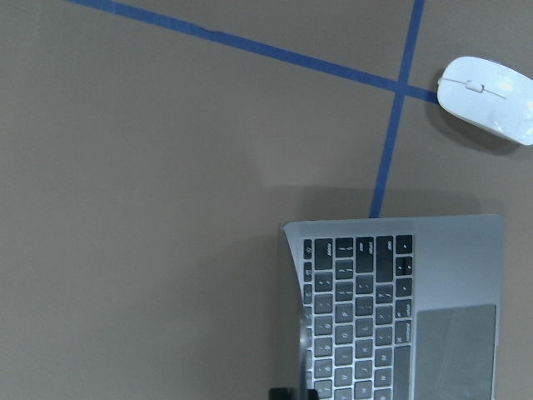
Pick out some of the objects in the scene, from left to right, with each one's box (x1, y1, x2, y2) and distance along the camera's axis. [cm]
- silver laptop: [277, 215, 503, 400], 31.4 cm
- white computer mouse: [437, 57, 533, 146], 34.6 cm

